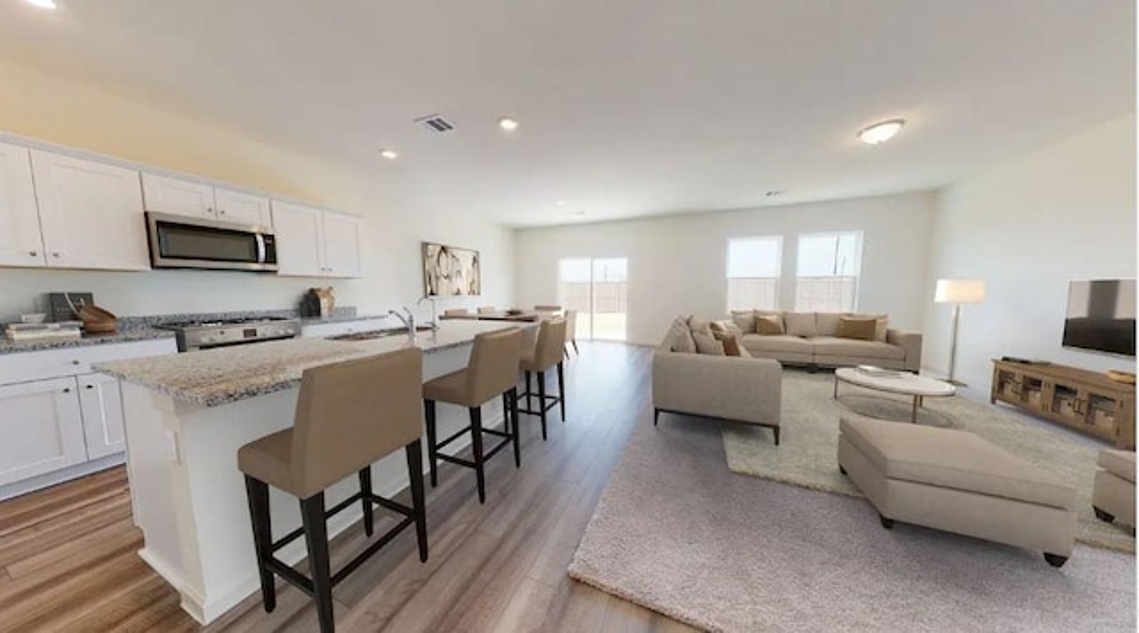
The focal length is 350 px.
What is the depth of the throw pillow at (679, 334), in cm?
328.6
